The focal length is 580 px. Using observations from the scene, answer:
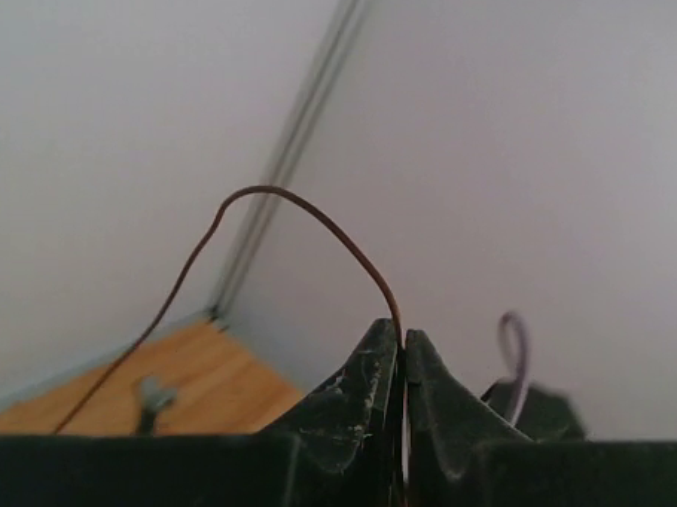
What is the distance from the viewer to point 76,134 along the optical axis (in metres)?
0.630

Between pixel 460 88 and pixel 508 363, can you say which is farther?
pixel 508 363

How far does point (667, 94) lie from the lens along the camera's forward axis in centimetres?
73.1

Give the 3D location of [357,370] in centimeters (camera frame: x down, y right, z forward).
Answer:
(2.2, 0.4, 10.7)

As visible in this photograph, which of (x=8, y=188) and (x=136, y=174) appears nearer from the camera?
(x=8, y=188)

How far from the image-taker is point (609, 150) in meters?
0.778

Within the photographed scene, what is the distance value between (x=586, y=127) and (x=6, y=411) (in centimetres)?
84.2

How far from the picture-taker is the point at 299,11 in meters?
0.817

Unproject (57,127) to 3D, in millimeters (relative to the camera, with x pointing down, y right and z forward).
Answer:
(-125, -276, 605)

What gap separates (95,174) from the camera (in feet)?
2.252

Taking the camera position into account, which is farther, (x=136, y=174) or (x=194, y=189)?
(x=194, y=189)

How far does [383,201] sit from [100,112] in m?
0.454

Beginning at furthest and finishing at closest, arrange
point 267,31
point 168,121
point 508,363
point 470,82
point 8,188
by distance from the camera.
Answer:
point 508,363
point 470,82
point 267,31
point 168,121
point 8,188

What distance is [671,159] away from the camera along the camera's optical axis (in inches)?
29.29

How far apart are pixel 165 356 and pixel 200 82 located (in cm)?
44.2

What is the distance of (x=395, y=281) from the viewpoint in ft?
3.190

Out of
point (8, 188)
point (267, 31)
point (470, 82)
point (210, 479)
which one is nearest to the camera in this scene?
point (210, 479)

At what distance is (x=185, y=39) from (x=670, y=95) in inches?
24.18

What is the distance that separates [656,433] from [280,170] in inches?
28.90

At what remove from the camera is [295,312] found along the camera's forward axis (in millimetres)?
1074

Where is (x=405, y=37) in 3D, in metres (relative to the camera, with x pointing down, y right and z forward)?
(-0.326, 0.102, 0.877)

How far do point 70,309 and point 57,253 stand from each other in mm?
111

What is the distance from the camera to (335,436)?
7.7 cm
